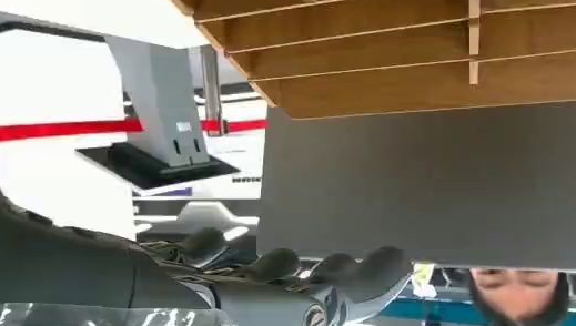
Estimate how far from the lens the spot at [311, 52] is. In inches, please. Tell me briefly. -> Seen from the camera, the spot at [311, 52] lies at a depth of 8.6 in.
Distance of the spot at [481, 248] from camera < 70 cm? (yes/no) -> yes
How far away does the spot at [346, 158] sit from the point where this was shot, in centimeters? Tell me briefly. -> Looking through the camera, the spot at [346, 158] is about 35.7 cm away.
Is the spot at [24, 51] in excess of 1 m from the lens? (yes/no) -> yes
